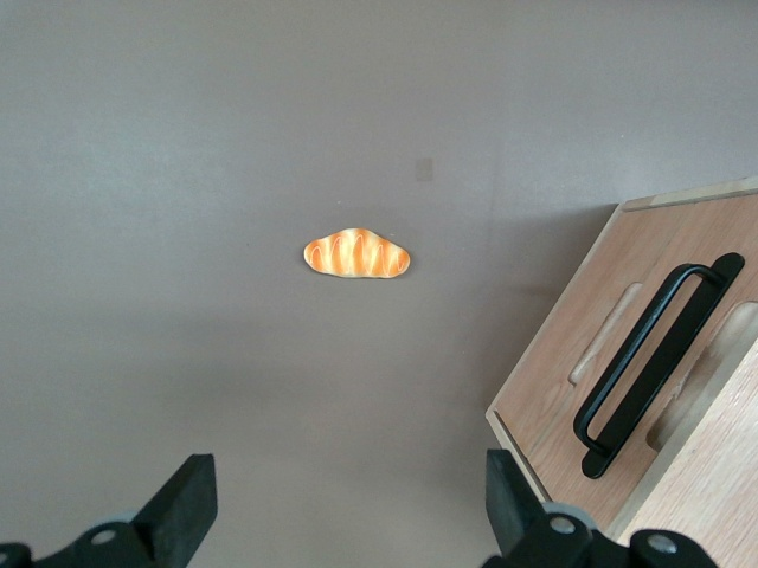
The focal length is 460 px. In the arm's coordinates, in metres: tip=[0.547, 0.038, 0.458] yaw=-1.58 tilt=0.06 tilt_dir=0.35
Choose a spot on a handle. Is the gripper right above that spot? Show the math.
Handle: pixel (717, 277)
Where the gripper would land: (378, 293)
Gap right in the picture ≈ 0.264 m
Gap up in the picture ≈ 0.039 m
Picture right, in the arm's axes = (cos(yaw), sin(yaw)) = (cos(-1.58), sin(-1.58)) = (-0.009, -1.000)
Picture up, in the arm's axes = (-sin(yaw), cos(yaw)) = (1.000, -0.009)
Move = gap right * picture right + gap up * picture up = 0.264 * (-0.009, -1.000) + 0.039 * (1.000, -0.009) = (0.037, -0.264) m
Goal = tip + move = (0.547, 0.038) + (0.037, -0.264) = (0.584, -0.226) m
Distance to move = sqrt(0.037^2 + (-0.264)^2) = 0.267 m
Lined up (within 0.02 m)? 0.267 >= 0.02, so no
